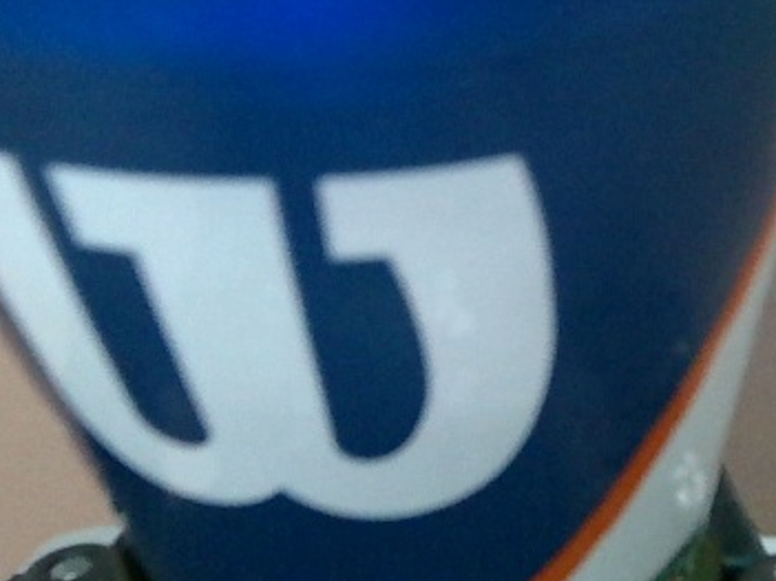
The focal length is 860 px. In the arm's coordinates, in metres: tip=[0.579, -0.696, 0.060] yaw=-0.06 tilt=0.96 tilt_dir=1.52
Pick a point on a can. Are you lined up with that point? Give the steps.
Can: at (354, 305)
Where the gripper would land, going straight down: (459, 505)
Offset right in the picture ≈ -0.002 m
Offset up in the picture ≈ -0.029 m (measured in the arm's xy plane; from this camera angle, the point appears above the landing spot)
Picture right, in the arm's axes = (cos(yaw), sin(yaw)) = (cos(-0.06), sin(-0.06)) = (0.998, -0.060)
Picture up, in the arm's axes = (-sin(yaw), cos(yaw)) = (0.060, 0.998)
Move = offset right × picture right + offset up × picture up = -0.002 × (0.998, -0.060) + (-0.029) × (0.060, 0.998) = (-0.004, -0.029) m
New position = tip + move = (0.579, -0.696) + (-0.004, -0.029) = (0.575, -0.725) m
Distance to move = √((-0.004)² + (-0.029)²) = 0.029 m
Lined up (within 0.02 m)? 0.029 ≥ 0.02, so no
